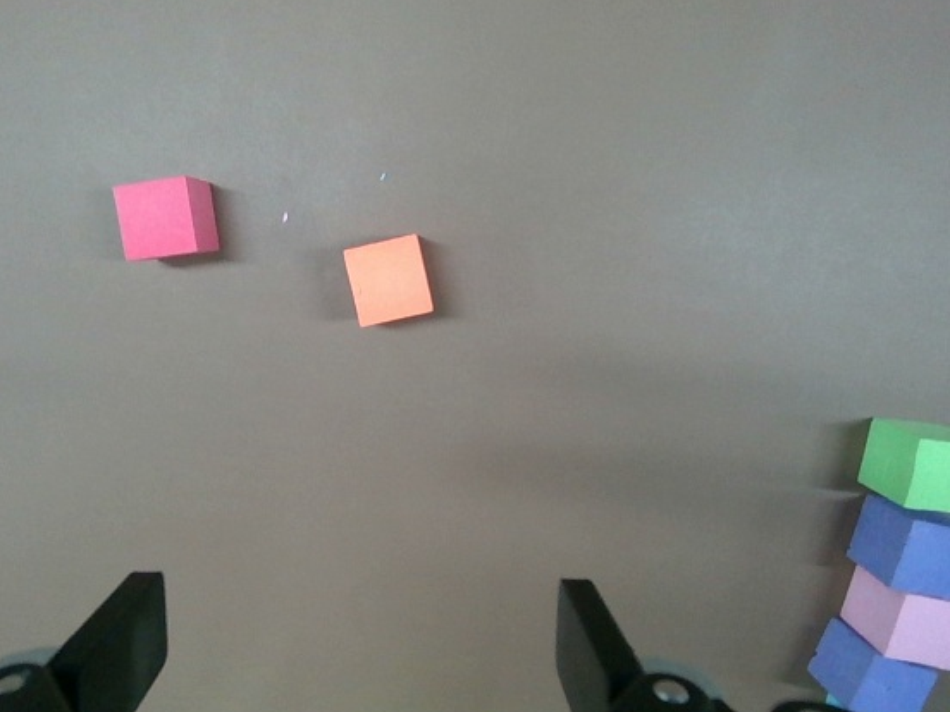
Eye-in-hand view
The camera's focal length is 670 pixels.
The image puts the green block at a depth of 54 cm.
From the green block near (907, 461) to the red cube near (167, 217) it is 63 cm.
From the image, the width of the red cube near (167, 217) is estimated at 8 cm.
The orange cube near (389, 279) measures 6 cm across.
